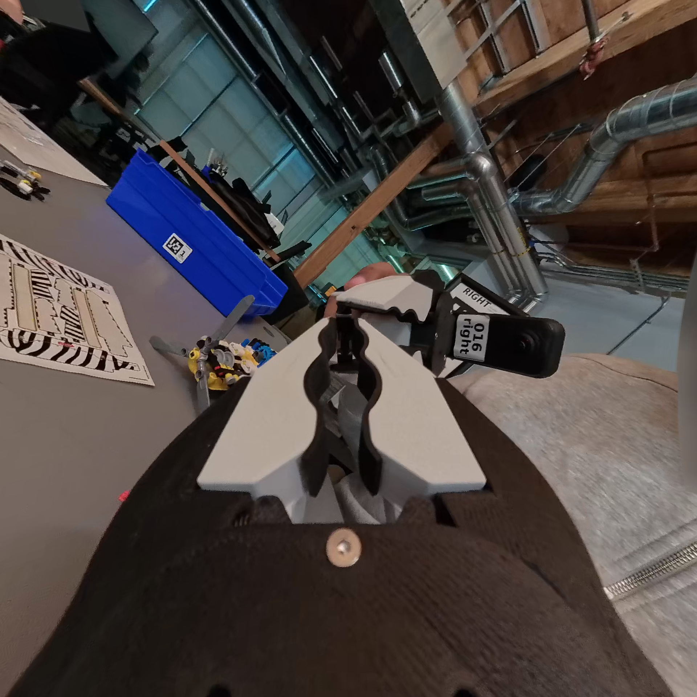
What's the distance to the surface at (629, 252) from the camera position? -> 2.712 m
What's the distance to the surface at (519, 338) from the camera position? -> 0.223 m
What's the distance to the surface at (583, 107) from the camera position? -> 2.370 m
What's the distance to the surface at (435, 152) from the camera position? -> 2.866 m
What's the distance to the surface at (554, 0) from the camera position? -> 2.041 m
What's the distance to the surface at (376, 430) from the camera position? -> 0.077 m
